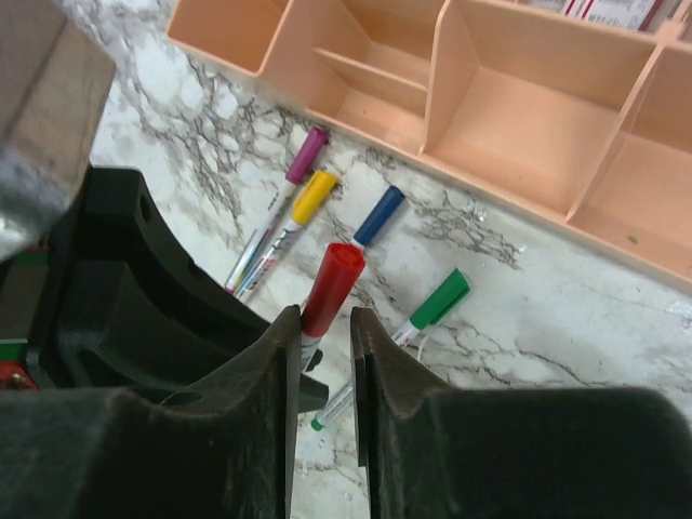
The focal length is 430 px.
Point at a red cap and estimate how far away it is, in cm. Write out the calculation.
Position in the image: (342, 265)
Opposite edges: (314, 283), (346, 296)
Span in the image = sqrt((346 - 314)^2 + (296 - 283)^2) = 35 px
Actual span ≈ 1.1 cm
Depth = focal length * actual span / span in the image = 430 * 1.1 / 35 = 13.5 cm
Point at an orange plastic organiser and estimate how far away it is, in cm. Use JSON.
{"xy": [556, 114], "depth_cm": 21.0}
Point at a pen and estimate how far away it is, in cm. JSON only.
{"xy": [455, 289], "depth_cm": 24.4}
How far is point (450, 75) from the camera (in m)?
0.204
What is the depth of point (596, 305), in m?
0.220
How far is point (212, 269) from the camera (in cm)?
34.1
